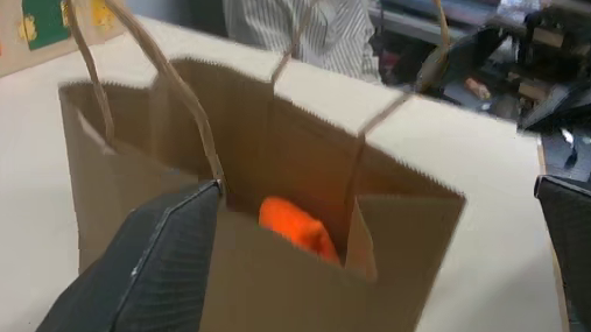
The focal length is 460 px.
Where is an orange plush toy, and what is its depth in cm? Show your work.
Pixel: (280, 214)
Opposite edges: (261, 205), (334, 247)
Span in the image = √((334 − 261)² + (247 − 205)²) = 84 px
Actual span ≈ 6.0 cm
Distance from the camera = focal length × actual span / span in the image = 460 × 6.0 / 84 = 32.9 cm
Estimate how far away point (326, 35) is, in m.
0.956
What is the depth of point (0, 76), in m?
0.583
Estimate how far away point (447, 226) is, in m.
0.218
